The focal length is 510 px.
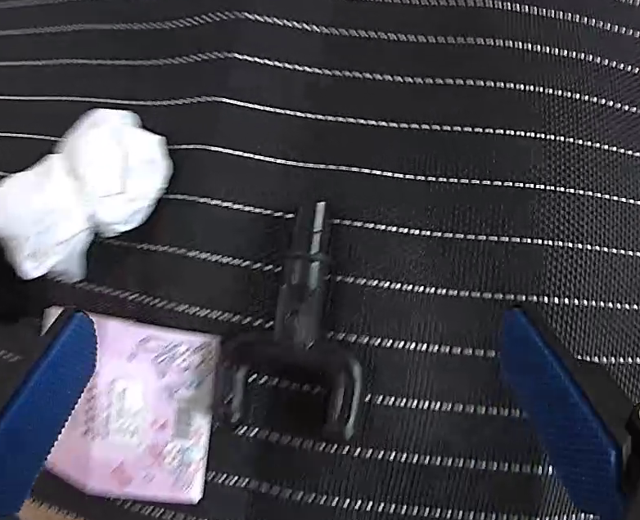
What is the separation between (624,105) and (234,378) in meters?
0.185

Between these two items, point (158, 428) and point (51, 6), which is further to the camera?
point (51, 6)

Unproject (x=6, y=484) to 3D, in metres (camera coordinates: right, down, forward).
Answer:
(-0.050, 0.040, 0.066)

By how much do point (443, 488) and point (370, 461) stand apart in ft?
0.092

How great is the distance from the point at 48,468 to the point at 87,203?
0.115m

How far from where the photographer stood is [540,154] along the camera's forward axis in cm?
17.5

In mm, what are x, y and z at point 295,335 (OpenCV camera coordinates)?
(-8, 25, 164)

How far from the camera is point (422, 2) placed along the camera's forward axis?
0.191 metres

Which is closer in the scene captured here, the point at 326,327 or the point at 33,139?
the point at 326,327

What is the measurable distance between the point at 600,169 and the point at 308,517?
0.168 m

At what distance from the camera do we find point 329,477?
0.168 m

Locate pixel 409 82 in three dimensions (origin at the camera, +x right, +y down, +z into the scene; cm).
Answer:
(3.6, -6.9, 18.6)

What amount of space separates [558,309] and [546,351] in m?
0.083

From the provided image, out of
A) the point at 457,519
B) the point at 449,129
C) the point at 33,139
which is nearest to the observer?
the point at 457,519

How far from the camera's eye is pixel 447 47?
0.612 feet

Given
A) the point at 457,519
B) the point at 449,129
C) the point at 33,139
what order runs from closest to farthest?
1. the point at 457,519
2. the point at 449,129
3. the point at 33,139

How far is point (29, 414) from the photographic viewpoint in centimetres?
7.7

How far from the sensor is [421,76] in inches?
7.33

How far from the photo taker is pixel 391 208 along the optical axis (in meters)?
0.180

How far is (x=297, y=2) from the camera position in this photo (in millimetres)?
195

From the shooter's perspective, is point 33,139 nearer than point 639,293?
No

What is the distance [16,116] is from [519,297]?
235 mm

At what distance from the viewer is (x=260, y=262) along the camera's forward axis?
181 millimetres
